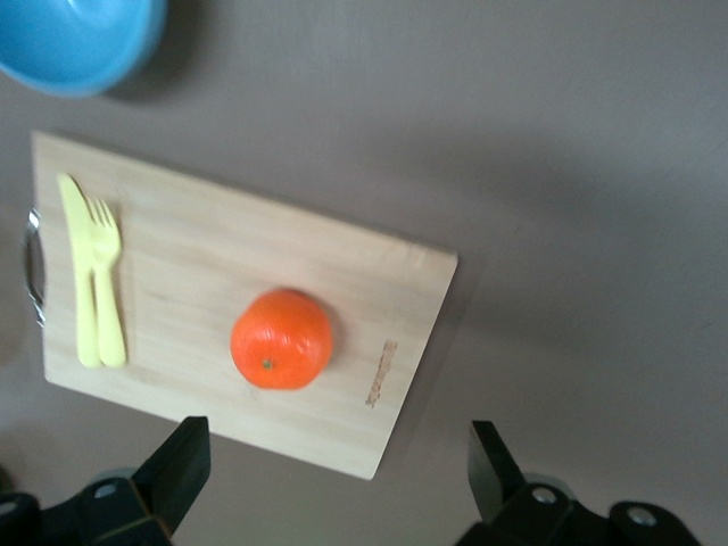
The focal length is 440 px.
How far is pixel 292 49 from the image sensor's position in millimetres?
295

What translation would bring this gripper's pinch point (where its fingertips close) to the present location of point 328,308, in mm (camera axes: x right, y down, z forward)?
(-21, -37, 192)

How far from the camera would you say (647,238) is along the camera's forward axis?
1.048 ft

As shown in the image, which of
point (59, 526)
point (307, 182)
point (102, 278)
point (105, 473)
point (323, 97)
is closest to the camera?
point (59, 526)

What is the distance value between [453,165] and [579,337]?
6.87 inches

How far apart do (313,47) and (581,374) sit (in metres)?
0.328

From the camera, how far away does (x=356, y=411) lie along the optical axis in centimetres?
39.3

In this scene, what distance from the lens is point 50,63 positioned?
28.4cm

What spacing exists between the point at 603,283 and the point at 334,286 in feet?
0.678

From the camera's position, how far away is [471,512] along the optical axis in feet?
1.446

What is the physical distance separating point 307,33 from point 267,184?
107 mm

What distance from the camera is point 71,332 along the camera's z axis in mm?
394

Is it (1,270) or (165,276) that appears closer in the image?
(165,276)

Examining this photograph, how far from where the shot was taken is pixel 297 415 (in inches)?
15.83

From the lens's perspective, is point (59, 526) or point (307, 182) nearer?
point (59, 526)

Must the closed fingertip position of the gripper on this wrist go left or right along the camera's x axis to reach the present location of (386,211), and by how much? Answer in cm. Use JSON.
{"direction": "right", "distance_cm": 2.4}

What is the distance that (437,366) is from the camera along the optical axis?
0.380 m

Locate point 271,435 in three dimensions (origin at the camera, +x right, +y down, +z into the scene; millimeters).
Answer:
(-91, 148, 415)

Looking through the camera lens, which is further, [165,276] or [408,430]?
[408,430]

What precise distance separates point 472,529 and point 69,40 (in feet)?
1.183

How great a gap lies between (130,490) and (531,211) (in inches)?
11.62

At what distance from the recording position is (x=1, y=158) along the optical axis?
13.59 inches

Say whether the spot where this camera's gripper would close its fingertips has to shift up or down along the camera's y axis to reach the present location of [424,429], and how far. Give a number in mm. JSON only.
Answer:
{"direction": "down", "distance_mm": 78}

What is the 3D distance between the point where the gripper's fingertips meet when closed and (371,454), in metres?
0.267

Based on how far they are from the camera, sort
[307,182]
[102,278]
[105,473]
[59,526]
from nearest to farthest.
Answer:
[59,526] → [307,182] → [102,278] → [105,473]

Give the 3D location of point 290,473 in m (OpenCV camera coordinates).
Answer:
(-0.078, 0.199, 0.445)

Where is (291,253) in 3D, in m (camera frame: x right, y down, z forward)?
(-0.058, -0.019, 0.341)
